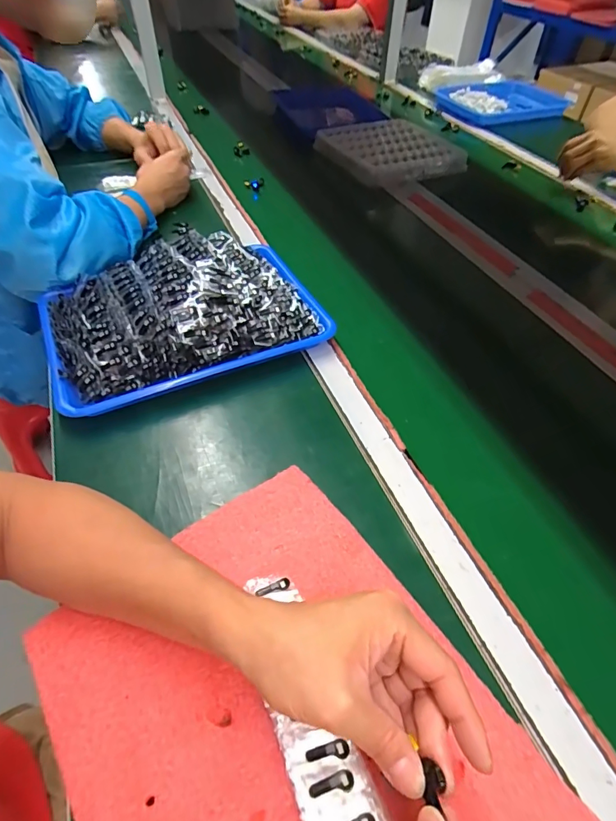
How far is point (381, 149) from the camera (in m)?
0.99
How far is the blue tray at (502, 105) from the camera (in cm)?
127.5
